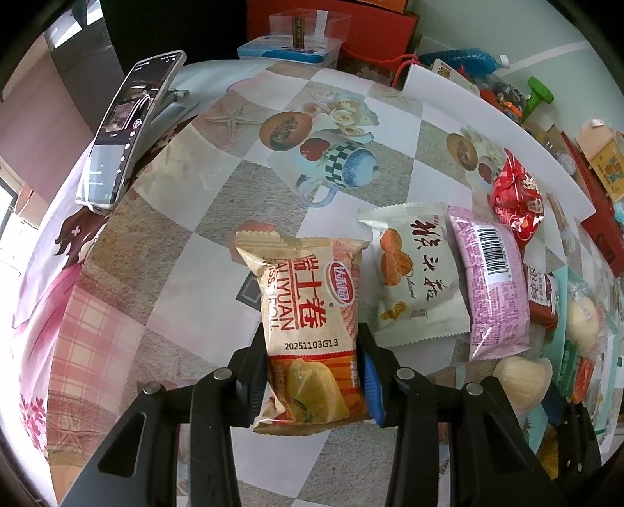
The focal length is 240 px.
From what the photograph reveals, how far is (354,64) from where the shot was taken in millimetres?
310

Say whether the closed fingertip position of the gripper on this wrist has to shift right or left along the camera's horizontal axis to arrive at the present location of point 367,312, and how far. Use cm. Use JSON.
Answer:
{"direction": "right", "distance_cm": 3.1}

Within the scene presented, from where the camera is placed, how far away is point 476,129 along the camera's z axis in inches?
8.84

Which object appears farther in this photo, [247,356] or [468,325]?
[468,325]

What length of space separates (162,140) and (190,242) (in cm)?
12.5

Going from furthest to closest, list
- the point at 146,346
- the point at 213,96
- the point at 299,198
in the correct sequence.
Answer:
the point at 213,96
the point at 299,198
the point at 146,346

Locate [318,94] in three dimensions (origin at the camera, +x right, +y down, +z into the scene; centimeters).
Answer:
(0.7, -17.0, 19.0)

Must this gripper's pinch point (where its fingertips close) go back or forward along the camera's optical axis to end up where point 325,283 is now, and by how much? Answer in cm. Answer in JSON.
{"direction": "back", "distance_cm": 3.3}

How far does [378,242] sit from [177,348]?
5.20 inches

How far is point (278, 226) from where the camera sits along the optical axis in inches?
5.78

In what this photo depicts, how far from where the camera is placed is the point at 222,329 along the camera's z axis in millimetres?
125

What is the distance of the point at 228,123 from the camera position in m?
0.16

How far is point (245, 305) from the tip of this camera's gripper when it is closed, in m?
0.04

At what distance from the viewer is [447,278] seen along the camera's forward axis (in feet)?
0.42

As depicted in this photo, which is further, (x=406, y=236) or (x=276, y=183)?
(x=276, y=183)

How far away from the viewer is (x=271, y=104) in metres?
0.18

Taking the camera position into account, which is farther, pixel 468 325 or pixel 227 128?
pixel 227 128

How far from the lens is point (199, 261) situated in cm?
13.4

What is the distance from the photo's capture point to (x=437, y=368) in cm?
12.6

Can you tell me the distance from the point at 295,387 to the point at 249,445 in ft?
0.20

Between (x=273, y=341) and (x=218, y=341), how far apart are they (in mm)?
48

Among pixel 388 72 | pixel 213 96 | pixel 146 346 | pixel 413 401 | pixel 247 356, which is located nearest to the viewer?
pixel 413 401

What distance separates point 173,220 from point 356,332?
0.13 m

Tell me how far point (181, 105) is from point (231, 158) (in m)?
0.13

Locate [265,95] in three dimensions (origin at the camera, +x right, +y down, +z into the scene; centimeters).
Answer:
(-4.4, -16.6, 18.3)

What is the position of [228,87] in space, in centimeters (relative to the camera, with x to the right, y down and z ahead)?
(-9.3, -20.4, 20.1)

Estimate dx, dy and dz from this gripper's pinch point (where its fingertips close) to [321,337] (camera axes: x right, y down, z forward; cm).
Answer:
(0.4, -0.7, -3.8)
